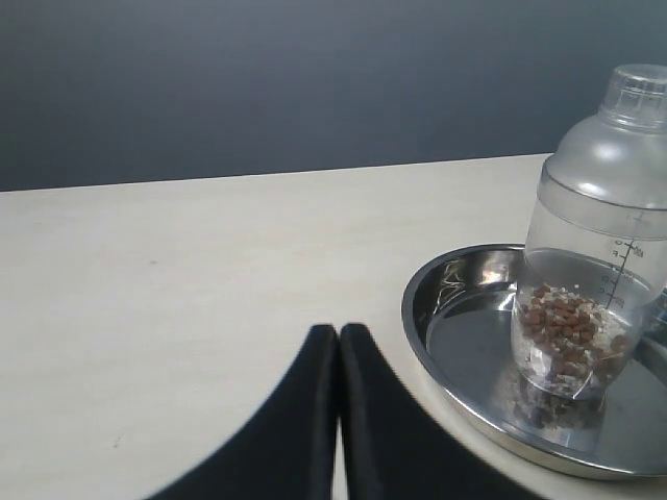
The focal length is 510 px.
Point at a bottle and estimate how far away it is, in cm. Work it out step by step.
Pixel: (594, 276)
Opposite edges: (569, 398), (635, 65)
Apparent size = √((635 − 569)² + (398 − 65)²) = 339 px
True size ≈ 22.0 cm
Depth = focal length × true size / apparent size = 510 × 22.0 / 339 = 33.1 cm
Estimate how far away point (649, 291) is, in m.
0.309
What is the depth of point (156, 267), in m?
0.496
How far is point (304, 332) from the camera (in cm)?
41.8
